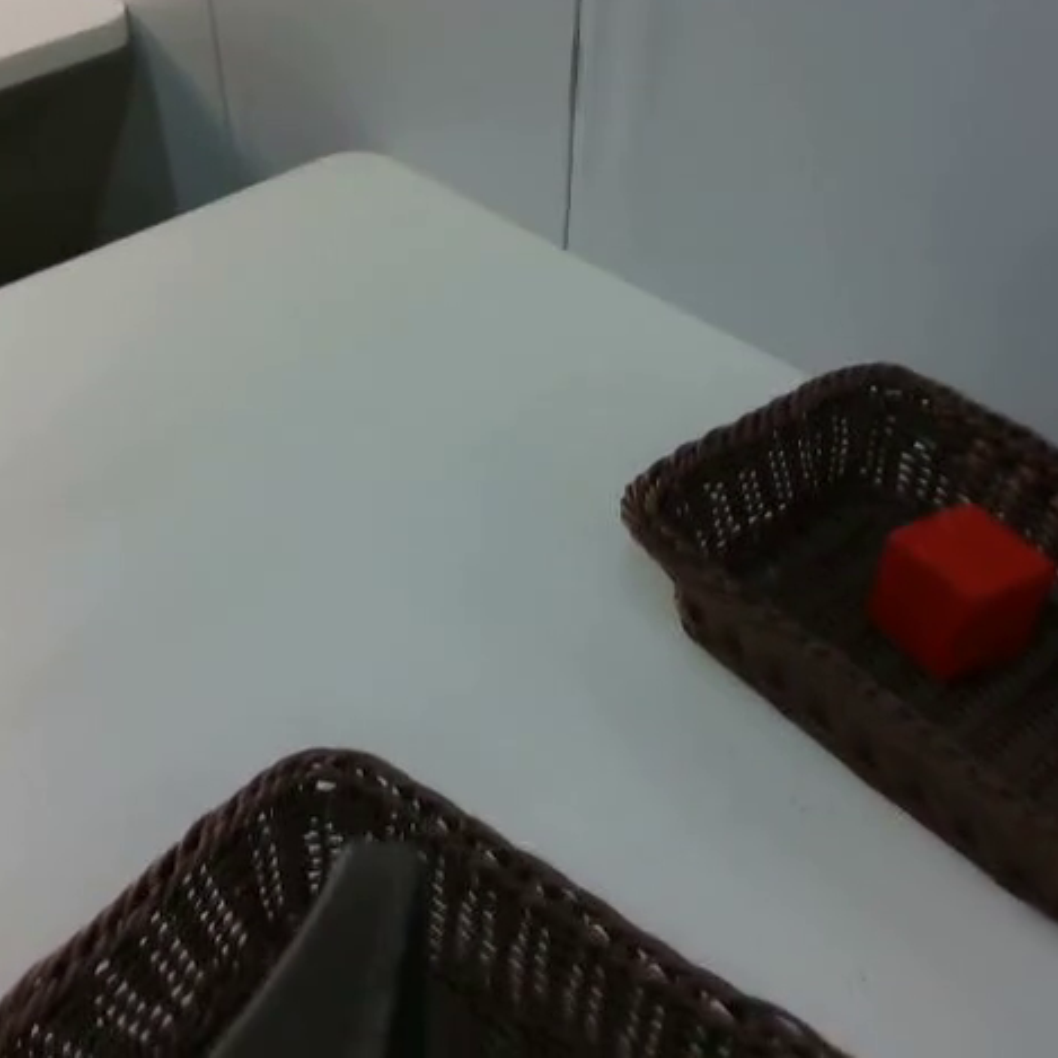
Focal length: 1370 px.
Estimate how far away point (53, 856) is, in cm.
55.8
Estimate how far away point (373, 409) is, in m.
0.783
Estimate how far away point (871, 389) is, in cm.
67.8
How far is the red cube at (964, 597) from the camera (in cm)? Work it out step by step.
Real size ≈ 7.9 cm
Edges: (887, 539), (1028, 645)
Size in pixels = sqrt((1028 - 887)^2 + (645 - 539)^2) = 176 px
Distance = focal length * real size / size in pixels = 1370 * 7.9 / 176 = 61.5 cm
